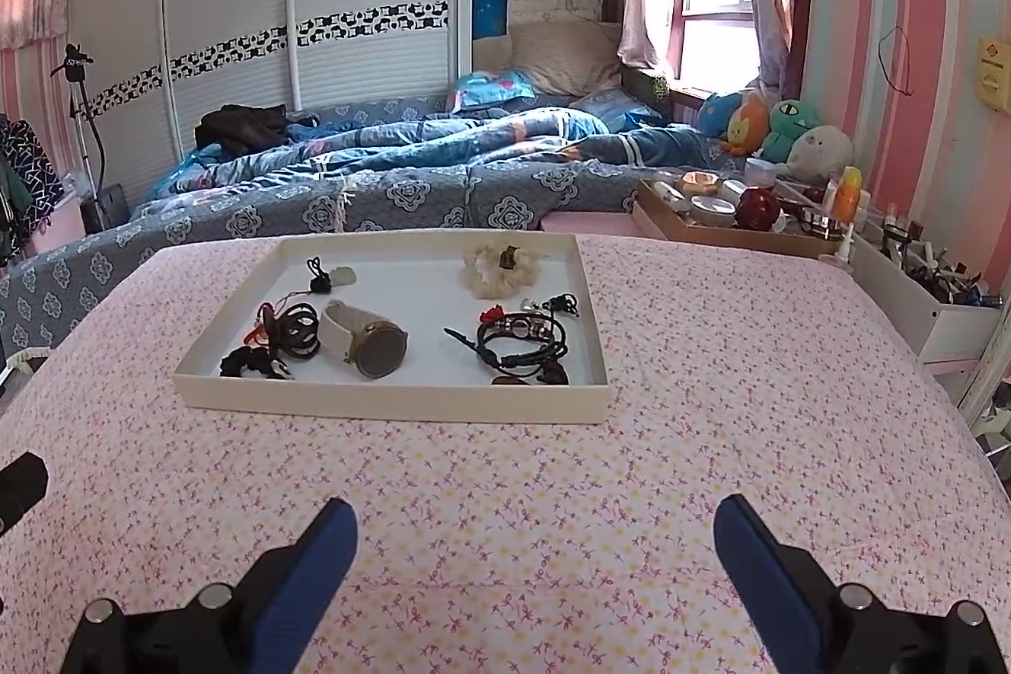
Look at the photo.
The real width of the white-strapped watch is roughly 41 mm.
The straight-line distance between the white-strapped watch at (368, 341) and the pink bedspread at (537, 664) is 235 mm.
For the white-strapped watch versus the tray at (410, 282), the deeper object is the tray.
